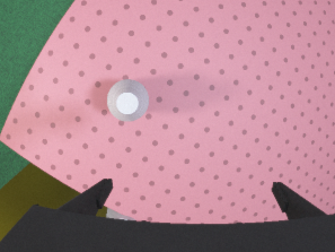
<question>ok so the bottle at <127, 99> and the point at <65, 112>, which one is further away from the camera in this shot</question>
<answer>Looks like the point at <65, 112>.</answer>
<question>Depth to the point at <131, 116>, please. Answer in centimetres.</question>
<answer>Around 37.6 centimetres.</answer>
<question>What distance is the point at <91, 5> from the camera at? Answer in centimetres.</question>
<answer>46.4 centimetres from the camera.</answer>
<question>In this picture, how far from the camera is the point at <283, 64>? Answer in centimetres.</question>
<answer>Somewhere near 55.0 centimetres.</answer>
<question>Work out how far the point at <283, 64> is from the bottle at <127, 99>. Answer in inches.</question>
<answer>My estimate is 16.7 inches.</answer>
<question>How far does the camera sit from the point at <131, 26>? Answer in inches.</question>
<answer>19.1 inches, roughly.</answer>
